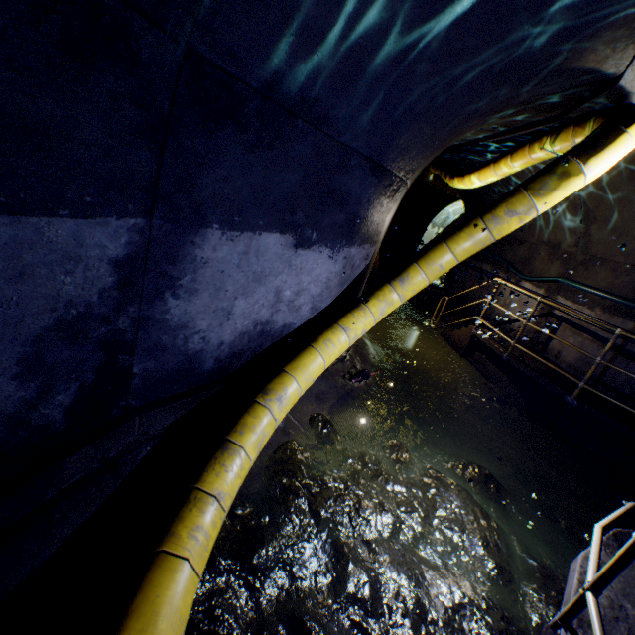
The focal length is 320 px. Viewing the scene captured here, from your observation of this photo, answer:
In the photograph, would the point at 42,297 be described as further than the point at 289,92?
No

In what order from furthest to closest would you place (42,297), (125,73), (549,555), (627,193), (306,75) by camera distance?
(627,193) > (549,555) > (306,75) > (42,297) > (125,73)

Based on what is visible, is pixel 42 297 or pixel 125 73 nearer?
pixel 125 73

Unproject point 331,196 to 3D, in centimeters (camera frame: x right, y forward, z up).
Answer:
(15, 329, 125)

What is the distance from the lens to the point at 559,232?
724 centimetres

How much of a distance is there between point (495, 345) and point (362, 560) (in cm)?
552

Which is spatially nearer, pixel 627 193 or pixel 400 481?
pixel 400 481

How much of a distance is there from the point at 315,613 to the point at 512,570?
1969mm

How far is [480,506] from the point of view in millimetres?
3367

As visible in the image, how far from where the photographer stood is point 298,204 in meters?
3.02

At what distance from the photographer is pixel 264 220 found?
2789mm

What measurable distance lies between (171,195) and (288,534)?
2.73 metres

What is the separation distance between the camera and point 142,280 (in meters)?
2.18

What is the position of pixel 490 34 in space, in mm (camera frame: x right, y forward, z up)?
(1466, 2688, 2398)

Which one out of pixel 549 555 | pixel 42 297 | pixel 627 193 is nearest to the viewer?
pixel 42 297

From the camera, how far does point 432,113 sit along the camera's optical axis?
3.34 metres

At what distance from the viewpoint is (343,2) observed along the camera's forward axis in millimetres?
2008

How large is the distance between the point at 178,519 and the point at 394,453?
8.37ft

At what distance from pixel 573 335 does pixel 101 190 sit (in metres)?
8.09

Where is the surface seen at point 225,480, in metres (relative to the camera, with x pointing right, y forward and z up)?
(-0.68, 2.36, -1.21)

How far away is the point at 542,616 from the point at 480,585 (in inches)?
18.1

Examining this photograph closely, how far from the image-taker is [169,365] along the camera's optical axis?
271 centimetres

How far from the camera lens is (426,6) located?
7.50 ft
